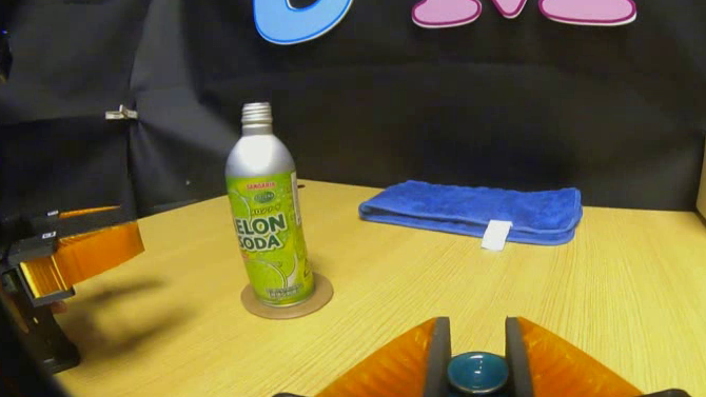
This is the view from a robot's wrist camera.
The depth of the surface at x=611, y=46 is 37.1 centimeters.
Straight-line distance, the surface at x=645, y=289 to the surface at x=285, y=224: 36.6 centimeters.
In camera coordinates, the surface at x=446, y=242 has a depth of 46.8 centimeters.
